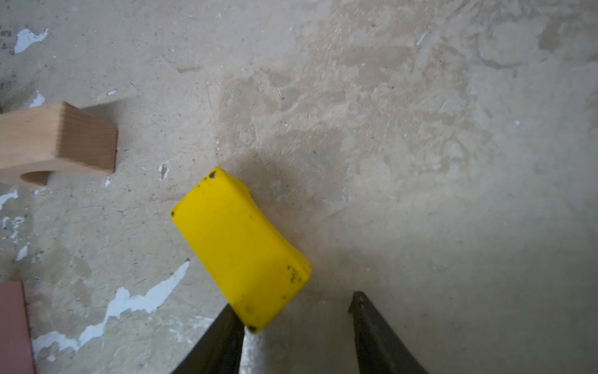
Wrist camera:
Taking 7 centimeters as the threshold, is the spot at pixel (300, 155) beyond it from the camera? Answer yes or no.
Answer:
Yes
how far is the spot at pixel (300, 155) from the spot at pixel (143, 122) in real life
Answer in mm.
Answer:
About 105 millimeters apart.
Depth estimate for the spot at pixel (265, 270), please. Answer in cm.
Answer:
It's about 7.7 centimeters away.
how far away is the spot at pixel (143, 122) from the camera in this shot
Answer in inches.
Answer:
It's 5.3 inches away.
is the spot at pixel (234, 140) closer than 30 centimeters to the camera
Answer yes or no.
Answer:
Yes
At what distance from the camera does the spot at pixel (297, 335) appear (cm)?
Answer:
10.0 centimeters.
